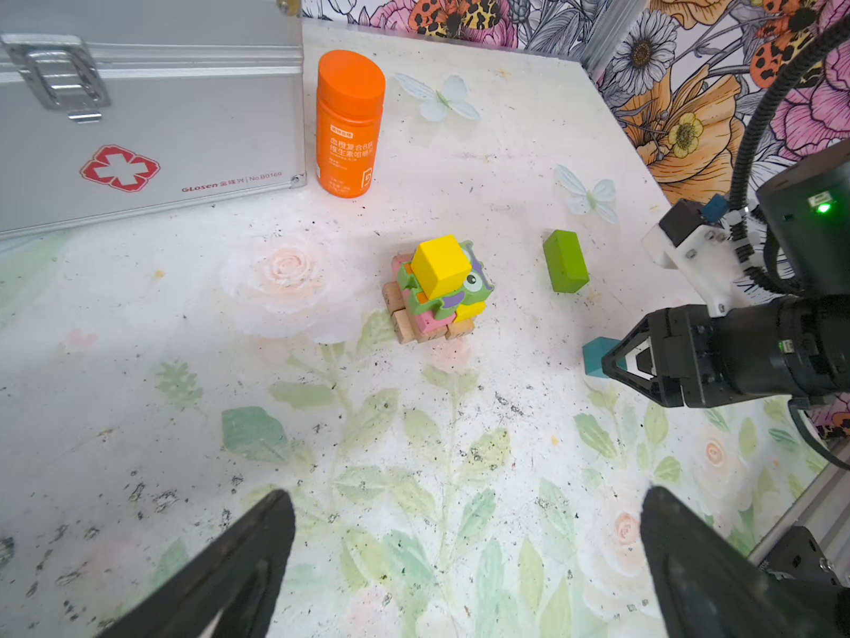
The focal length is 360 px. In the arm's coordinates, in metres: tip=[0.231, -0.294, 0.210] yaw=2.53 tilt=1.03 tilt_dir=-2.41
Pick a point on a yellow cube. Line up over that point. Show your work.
Yellow cube: at (442, 267)
Spot straight below the gripper: (367, 524)
Offset right in the picture ≈ 0.019 m
Offset up in the picture ≈ 0.147 m
Picture right, in the arm's axes = (cos(yaw), sin(yaw)) = (cos(2.53), sin(2.53)) = (-0.819, 0.574)
Picture up, in the arm's axes = (-sin(yaw), cos(yaw)) = (-0.574, -0.819)
Move = offset right × picture right + offset up × picture up = 0.019 × (-0.819, 0.574) + 0.147 × (-0.574, -0.819) = (-0.100, -0.109) m
New position = tip + move = (0.231, -0.294) + (-0.100, -0.109) = (0.131, -0.403) m
Distance to move = √((-0.100)² + (-0.109)²) = 0.148 m
Already lined up (within 0.02 m)? 0.148 ≥ 0.02, so no
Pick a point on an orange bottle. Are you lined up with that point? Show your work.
Orange bottle: at (350, 85)
Spot straight below the gripper: (367, 524)
Offset right in the picture ≈ -0.063 m
Offset up in the picture ≈ 0.268 m
Picture right, in the arm's axes = (cos(yaw), sin(yaw)) = (cos(2.53), sin(2.53)) = (-0.819, 0.574)
Picture up, in the arm's axes = (-sin(yaw), cos(yaw)) = (-0.574, -0.819)
Move = offset right × picture right + offset up × picture up = -0.063 × (-0.819, 0.574) + 0.268 × (-0.574, -0.819) = (-0.102, -0.256) m
New position = tip + move = (0.231, -0.294) + (-0.102, -0.256) = (0.129, -0.550) m
Distance to move = √((-0.102)² + (-0.256)²) = 0.276 m
Lined up (within 0.02 m)? 0.276 ≥ 0.02, so no
